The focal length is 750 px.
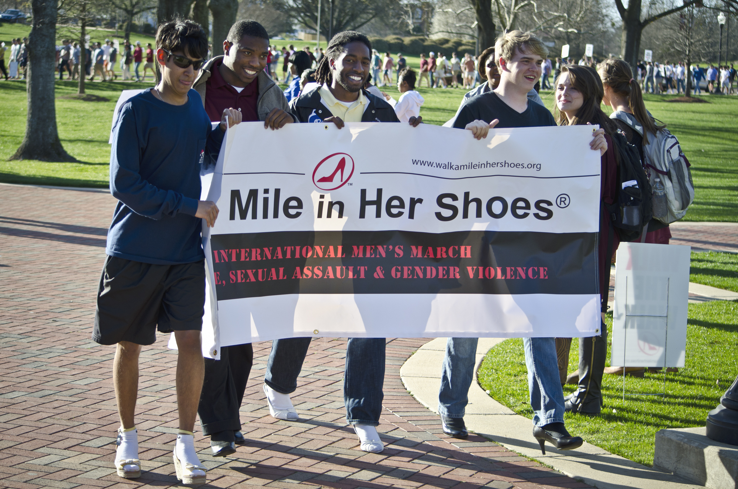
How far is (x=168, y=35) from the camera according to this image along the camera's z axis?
11.4 feet

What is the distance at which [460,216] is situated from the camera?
4074 millimetres

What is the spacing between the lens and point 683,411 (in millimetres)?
4832

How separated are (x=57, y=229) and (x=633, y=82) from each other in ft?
28.4

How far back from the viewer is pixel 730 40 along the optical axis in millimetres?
65875

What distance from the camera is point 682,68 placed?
4978 centimetres

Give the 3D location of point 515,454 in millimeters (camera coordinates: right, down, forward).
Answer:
(788, 1130, 4047)

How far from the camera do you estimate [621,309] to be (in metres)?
4.85

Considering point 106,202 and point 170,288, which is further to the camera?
point 106,202

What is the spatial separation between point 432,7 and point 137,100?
7224cm

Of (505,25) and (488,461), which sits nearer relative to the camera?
(488,461)

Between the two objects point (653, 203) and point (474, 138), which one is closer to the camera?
point (474, 138)

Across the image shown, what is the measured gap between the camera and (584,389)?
471 cm

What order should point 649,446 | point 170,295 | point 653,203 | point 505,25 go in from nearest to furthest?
point 170,295
point 649,446
point 653,203
point 505,25

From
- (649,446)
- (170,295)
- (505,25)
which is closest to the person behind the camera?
(170,295)

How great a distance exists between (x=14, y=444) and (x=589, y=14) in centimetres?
6959

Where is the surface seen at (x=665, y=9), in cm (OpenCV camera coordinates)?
(1964, -1560, 4991)

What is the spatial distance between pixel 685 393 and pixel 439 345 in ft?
6.25

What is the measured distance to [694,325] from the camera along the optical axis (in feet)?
22.9

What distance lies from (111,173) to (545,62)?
4404 cm

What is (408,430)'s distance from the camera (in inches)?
172

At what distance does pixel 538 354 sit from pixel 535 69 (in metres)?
1.56

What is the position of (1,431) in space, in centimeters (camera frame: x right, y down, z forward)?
(-196, 100, 402)
